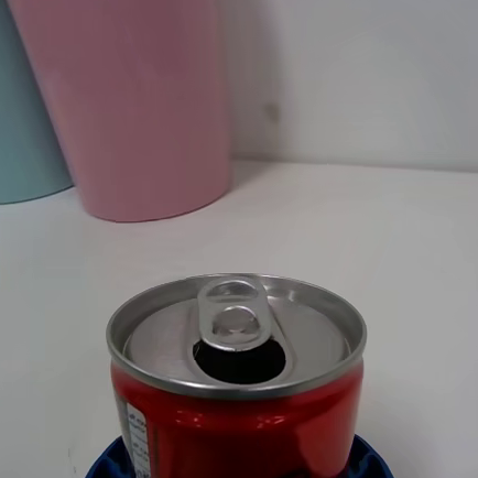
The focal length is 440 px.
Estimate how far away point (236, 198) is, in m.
0.388
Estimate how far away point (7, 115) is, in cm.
38.3
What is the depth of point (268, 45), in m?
0.395
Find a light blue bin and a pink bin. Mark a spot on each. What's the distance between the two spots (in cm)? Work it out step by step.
Light blue bin: at (15, 147), depth ≈ 39.9 cm
Pink bin: at (128, 63), depth ≈ 29.6 cm
Offset in the image plane ≈ 13.2 cm
Depth offset = 39.9 - 29.6 = 10.3 cm
Straight-line distance = sqrt(offset in the image plane^2 + depth offset^2) = sqrt(13.2^2 + 10.3^2) = 16.7 cm
